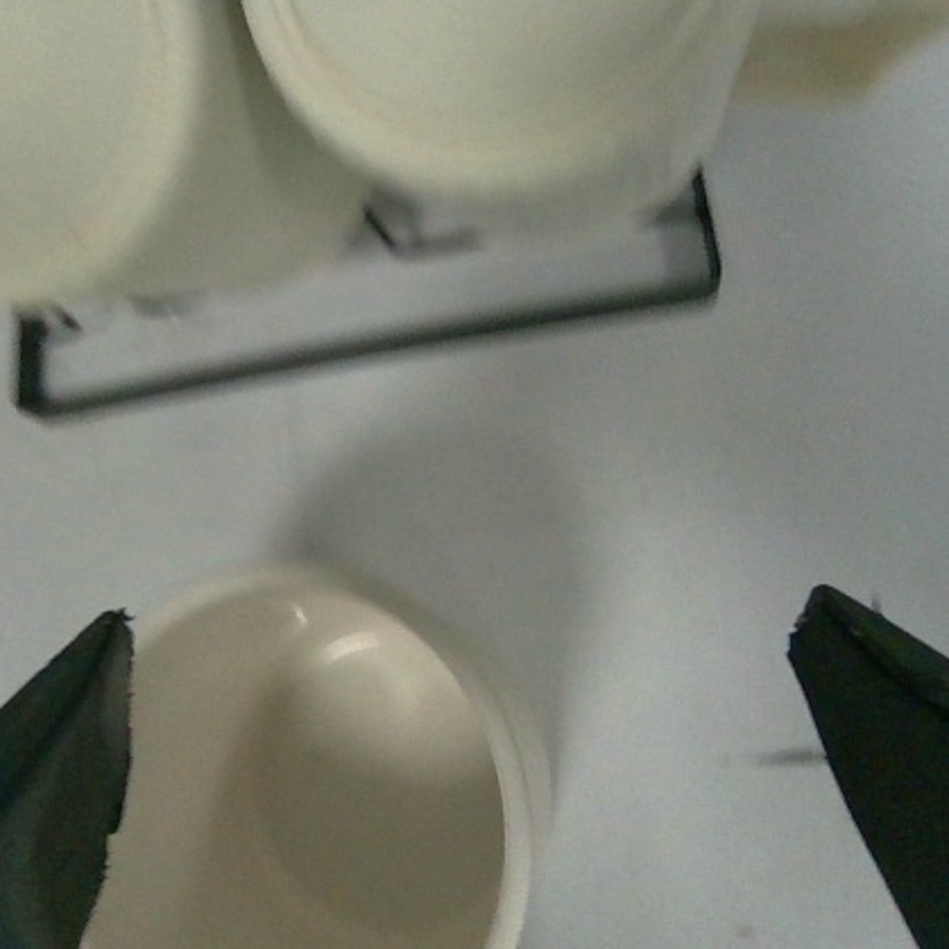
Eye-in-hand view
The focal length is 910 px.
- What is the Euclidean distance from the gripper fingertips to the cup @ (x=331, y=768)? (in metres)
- 0.165 m.
